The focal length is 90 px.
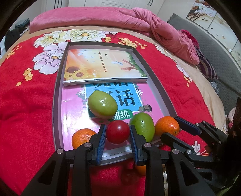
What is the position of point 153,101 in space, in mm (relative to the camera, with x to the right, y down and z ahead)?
(83, -3, 214)

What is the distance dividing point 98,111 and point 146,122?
73mm

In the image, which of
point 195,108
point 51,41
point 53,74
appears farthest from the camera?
point 195,108

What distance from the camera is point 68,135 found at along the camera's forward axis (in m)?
0.123

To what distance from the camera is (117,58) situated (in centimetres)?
25.1

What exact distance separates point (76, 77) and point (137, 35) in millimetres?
541

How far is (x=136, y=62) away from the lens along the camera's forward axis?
27.1cm

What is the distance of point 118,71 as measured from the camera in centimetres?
21.4

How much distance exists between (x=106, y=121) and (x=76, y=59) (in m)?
0.173

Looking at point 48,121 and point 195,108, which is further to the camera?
point 195,108

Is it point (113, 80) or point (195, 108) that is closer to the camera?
point (113, 80)

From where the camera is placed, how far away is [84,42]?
22.6 centimetres

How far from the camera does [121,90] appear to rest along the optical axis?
0.200 m

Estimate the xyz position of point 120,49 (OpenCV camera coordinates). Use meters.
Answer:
(0.008, -0.184, 0.280)

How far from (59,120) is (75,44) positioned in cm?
22.8

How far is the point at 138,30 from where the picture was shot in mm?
549

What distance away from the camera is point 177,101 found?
0.809 ft
